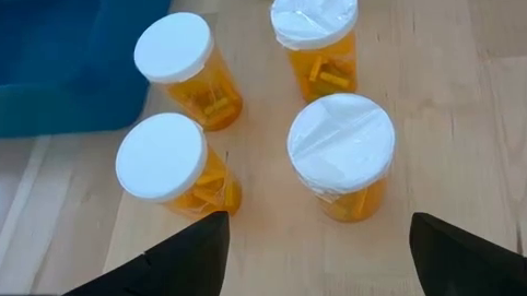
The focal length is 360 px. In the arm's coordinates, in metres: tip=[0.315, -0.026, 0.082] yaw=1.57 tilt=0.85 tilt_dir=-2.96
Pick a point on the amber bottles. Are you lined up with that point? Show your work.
Amber bottles: pixel (340, 152)
Where the gripper would land if lowered vertically: (340, 286)
Error right in the picture ≈ 0.008 m
Error up in the picture ≈ 0.041 m
Picture right, in the arm's axes = (cos(yaw), sin(yaw)) = (cos(1.57), sin(1.57)) = (0.001, 1.000)
Picture up, in the arm's axes = (-sin(yaw), cos(yaw)) = (-1.000, 0.001)
Move = error right × picture right + error up × picture up = 0.008 × (0.001, 1.000) + 0.041 × (-1.000, 0.001) = (-0.041, 0.008) m
Goal = tip + move = (0.315, -0.026) + (-0.041, 0.008) = (0.274, -0.018) m
Length of the move = √((-0.041)² + 0.008²) = 0.042 m
Lined up (within 0.02 m)? 0.042 ≥ 0.02, so no
